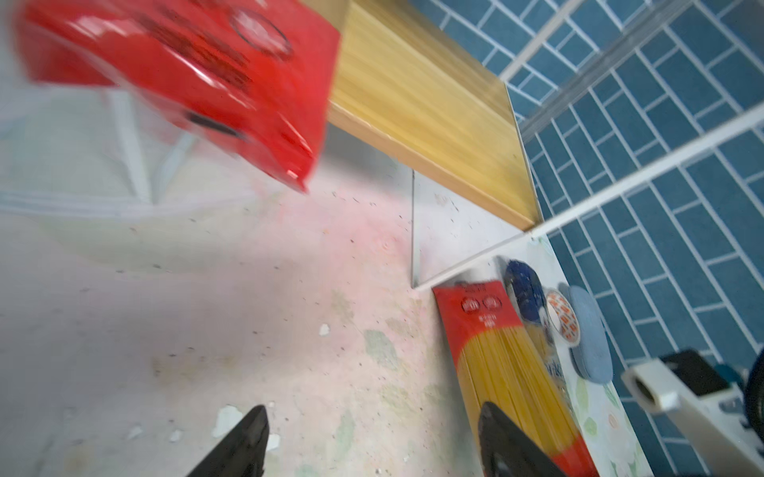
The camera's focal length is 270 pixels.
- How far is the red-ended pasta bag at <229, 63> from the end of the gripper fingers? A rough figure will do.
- The Euclidean distance from the gripper fingertips to the red-ended pasta bag at <229, 63> is 12 centimeters.
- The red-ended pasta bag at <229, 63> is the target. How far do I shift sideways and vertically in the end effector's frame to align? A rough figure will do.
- Aligning the claw with the red-ended pasta bag at <229, 63> in the tool frame takes 5 centimeters to the left and 10 centimeters up.
